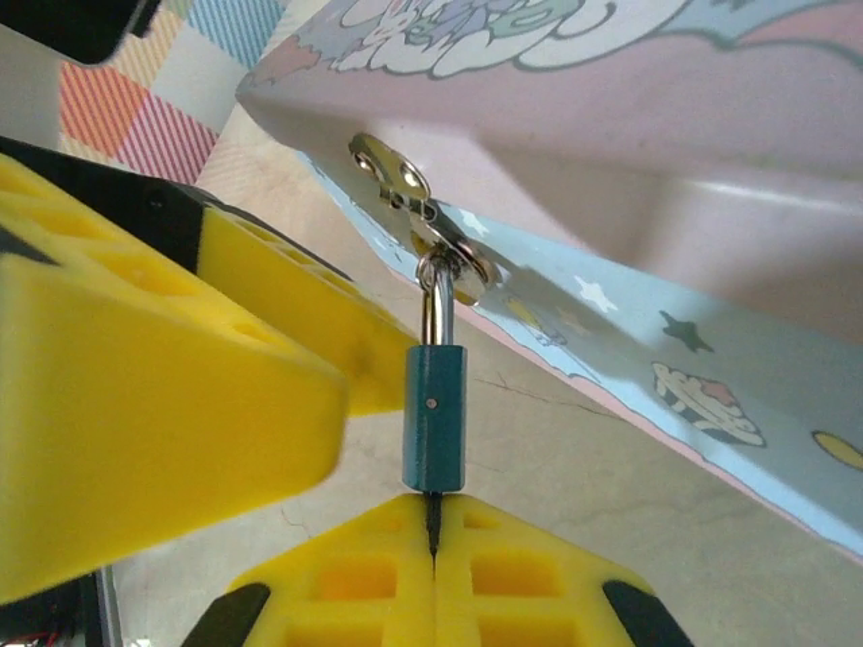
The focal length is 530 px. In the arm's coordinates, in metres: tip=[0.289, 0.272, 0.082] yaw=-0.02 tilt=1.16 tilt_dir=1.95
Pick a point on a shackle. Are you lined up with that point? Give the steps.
Shackle: pixel (434, 301)
Where the gripper would land, going straight down: (616, 563)
Error right in the image: about 0.012 m (measured parallel to the ground, though from here the point appears left of the landing spot)
Error up in the image: about 0.035 m
Image right, in the arm's axes = (cos(yaw), sin(yaw)) = (cos(-0.02), sin(-0.02)) = (1.000, -0.020)
Image up, in the arm's axes = (-sin(yaw), cos(yaw)) = (0.020, 1.000)
Move = error right * image right + error up * image up = 0.012 * (1.000, -0.020) + 0.035 * (0.020, 1.000) = (0.013, 0.035) m
New position = tip + move = (0.289, 0.272) + (0.013, 0.035) = (0.302, 0.307) m
Distance to move = sqrt(0.013^2 + 0.035^2) = 0.037 m
Lined up (within 0.02 m)? 0.037 >= 0.02, so no
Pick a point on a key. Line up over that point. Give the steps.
Key: pixel (432, 519)
Where the gripper would land, going straight down: (616, 563)
Error right in the image: about 0.009 m (measured parallel to the ground, though from here the point appears left of the landing spot)
Error up in the image: about -0.002 m
Image right, in the arm's axes = (cos(yaw), sin(yaw)) = (cos(-0.02), sin(-0.02)) = (1.000, -0.020)
Image up, in the arm's axes = (-sin(yaw), cos(yaw)) = (0.020, 1.000)
Move = error right * image right + error up * image up = 0.009 * (1.000, -0.020) + (-0.002) * (0.020, 1.000) = (0.009, -0.002) m
New position = tip + move = (0.289, 0.272) + (0.009, -0.002) = (0.298, 0.270) m
Distance to move = sqrt(0.009^2 + (-0.002)^2) = 0.009 m
Lined up to begin with (within 0.02 m)? 0.009 < 0.02, so yes
